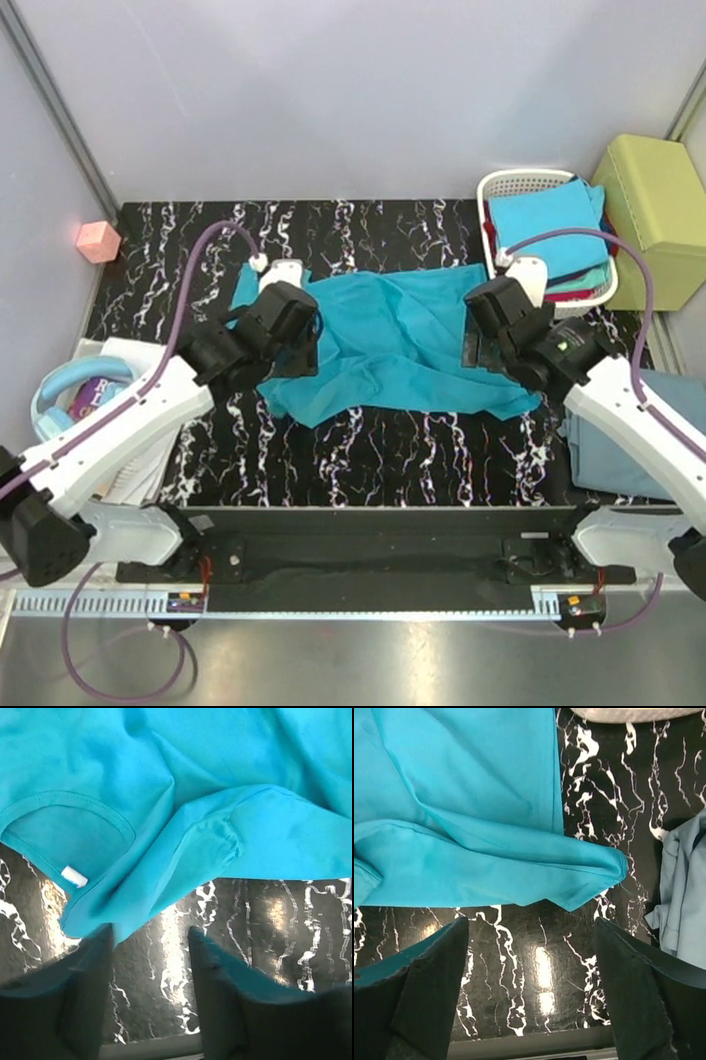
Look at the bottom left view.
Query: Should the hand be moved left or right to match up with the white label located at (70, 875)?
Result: left
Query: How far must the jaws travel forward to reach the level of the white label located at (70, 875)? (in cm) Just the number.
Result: 13.5
